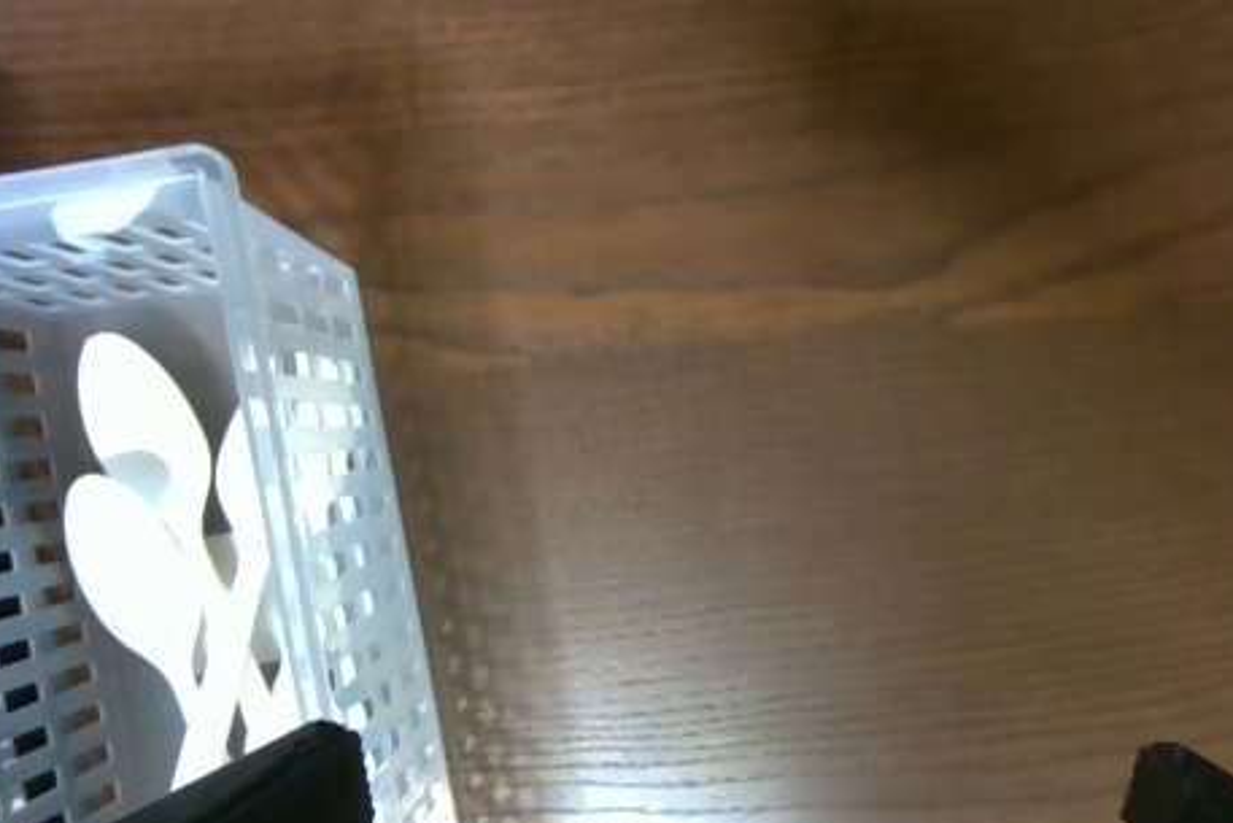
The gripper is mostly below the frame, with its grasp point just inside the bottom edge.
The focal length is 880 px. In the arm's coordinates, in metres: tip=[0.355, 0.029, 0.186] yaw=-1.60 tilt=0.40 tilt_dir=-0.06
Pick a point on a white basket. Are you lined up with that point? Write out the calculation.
White basket: pixel (120, 244)
Going straight down, the gripper lands at: (733, 570)
Gap right in the image ≈ -0.164 m
Gap up in the image ≈ 0.093 m
Image right, in the arm's axes = (cos(yaw), sin(yaw)) = (cos(-1.60), sin(-1.60)) = (-0.029, -1.000)
Image up, in the arm's axes = (-sin(yaw), cos(yaw)) = (1.000, -0.029)
Move = gap right * image right + gap up * image up = -0.164 * (-0.029, -1.000) + 0.093 * (1.000, -0.029) = (0.098, 0.161) m
Goal = tip + move = (0.355, 0.029) + (0.098, 0.161) = (0.453, 0.190) m
Distance to move = sqrt(0.098^2 + 0.161^2) = 0.188 m
Lined up (within 0.02 m)? 0.188 >= 0.02, so no
